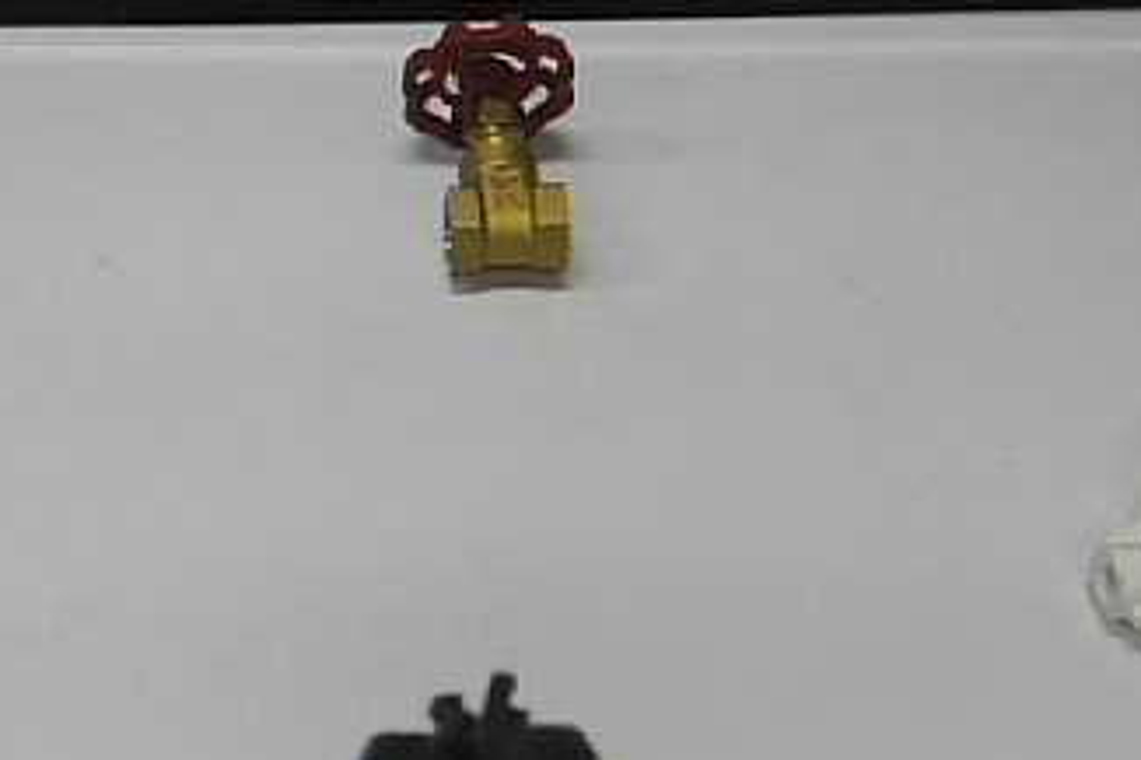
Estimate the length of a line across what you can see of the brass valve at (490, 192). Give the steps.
Real span: about 7.5 cm
Edge pixels: (490, 26), (490, 285)
Span in pixels = 285 - 26 = 259 px
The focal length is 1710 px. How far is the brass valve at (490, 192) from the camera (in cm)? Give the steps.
Distance from the camera = focal length * real span / span in pixels = 1710 * 7.5 / 259 = 49.5 cm
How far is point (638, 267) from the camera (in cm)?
49.5
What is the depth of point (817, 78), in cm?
56.2
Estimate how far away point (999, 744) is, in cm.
38.7
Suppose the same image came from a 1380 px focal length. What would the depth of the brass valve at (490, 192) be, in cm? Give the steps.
Distance from the camera = focal length * real span / span in pixels = 1380 * 7.5 / 259 = 40.0 cm
